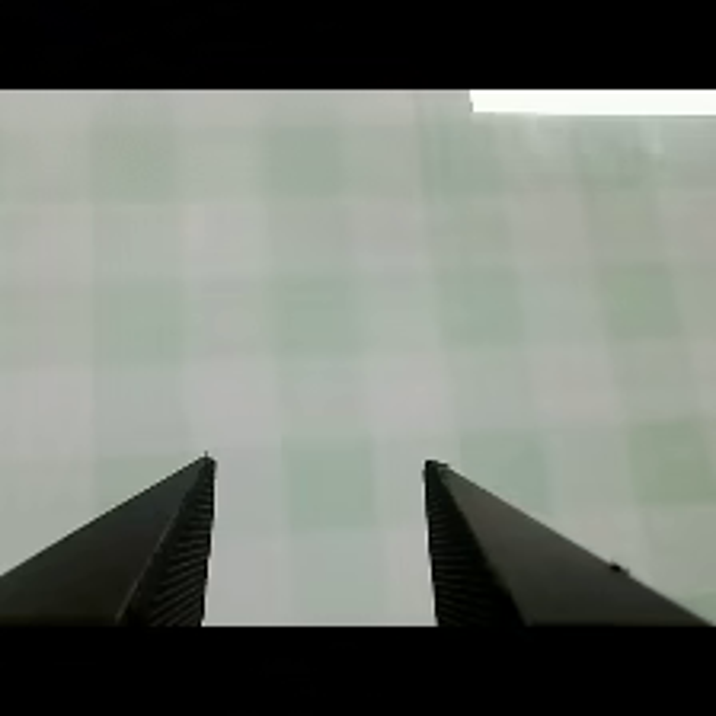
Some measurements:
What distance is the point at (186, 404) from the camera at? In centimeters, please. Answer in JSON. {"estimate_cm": 32.8}
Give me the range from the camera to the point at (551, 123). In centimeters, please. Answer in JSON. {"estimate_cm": 38.1}
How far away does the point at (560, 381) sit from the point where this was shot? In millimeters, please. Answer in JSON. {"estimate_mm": 347}
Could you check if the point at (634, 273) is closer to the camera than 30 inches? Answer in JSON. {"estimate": true}
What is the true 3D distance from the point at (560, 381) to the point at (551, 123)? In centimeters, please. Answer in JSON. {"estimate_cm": 13.3}
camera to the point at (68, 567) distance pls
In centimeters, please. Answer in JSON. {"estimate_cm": 8.3}
